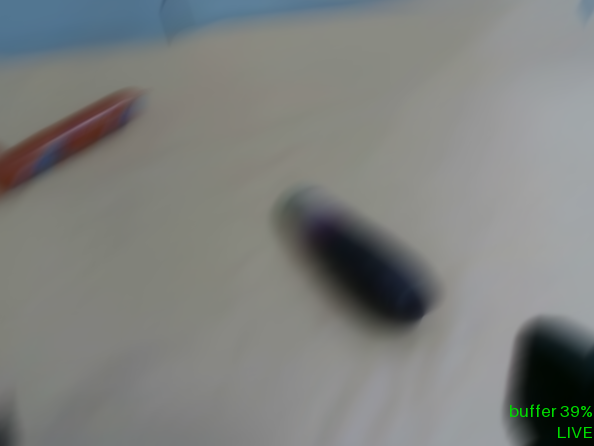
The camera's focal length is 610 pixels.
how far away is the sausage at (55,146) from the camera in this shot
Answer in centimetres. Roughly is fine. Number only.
53
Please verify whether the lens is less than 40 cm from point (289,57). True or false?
false
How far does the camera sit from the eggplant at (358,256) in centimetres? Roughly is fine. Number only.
42
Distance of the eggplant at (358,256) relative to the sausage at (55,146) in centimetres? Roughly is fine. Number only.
29
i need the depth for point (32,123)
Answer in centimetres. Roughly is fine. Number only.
59
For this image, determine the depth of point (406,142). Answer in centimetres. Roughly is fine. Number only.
52
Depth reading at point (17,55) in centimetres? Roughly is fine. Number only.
67
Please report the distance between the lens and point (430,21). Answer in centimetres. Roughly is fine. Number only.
62
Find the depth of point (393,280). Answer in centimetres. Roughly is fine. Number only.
40
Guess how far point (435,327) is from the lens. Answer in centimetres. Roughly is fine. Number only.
41
